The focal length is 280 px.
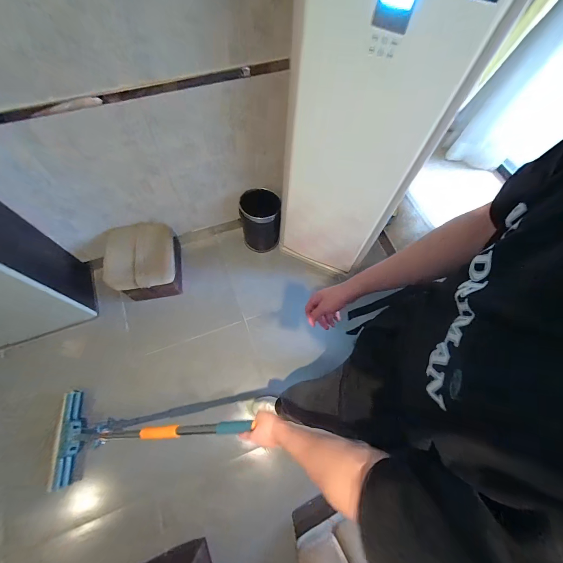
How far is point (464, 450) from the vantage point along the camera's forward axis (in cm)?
20.7

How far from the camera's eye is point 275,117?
1210mm

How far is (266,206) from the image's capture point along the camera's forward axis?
4.672 ft

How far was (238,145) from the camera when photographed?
49.06 inches

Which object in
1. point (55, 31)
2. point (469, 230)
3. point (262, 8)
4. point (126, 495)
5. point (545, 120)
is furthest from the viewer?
point (126, 495)

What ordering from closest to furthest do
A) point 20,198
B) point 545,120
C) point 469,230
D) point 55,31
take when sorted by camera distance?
point 469,230
point 55,31
point 20,198
point 545,120

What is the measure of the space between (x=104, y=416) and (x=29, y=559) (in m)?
0.75

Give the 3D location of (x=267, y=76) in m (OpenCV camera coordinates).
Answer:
(-0.053, -0.749, 1.023)

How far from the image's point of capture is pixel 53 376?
5.006 ft

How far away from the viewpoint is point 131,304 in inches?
61.69

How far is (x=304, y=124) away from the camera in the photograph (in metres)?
1.21

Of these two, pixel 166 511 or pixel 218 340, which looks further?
pixel 218 340

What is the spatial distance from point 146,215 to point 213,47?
78.9cm

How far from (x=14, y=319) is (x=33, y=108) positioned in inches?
46.74

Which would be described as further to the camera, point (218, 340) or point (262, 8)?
point (218, 340)

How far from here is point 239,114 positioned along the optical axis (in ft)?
3.70

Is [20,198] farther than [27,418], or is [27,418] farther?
[27,418]

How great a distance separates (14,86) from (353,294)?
3.687ft

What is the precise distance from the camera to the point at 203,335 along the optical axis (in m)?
1.55

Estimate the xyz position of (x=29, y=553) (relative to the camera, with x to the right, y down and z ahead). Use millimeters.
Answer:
(-1163, 1251, 1291)

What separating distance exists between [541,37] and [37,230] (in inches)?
78.36

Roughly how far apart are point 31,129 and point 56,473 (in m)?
1.30

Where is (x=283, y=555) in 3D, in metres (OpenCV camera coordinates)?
(0.009, 1.140, 1.165)
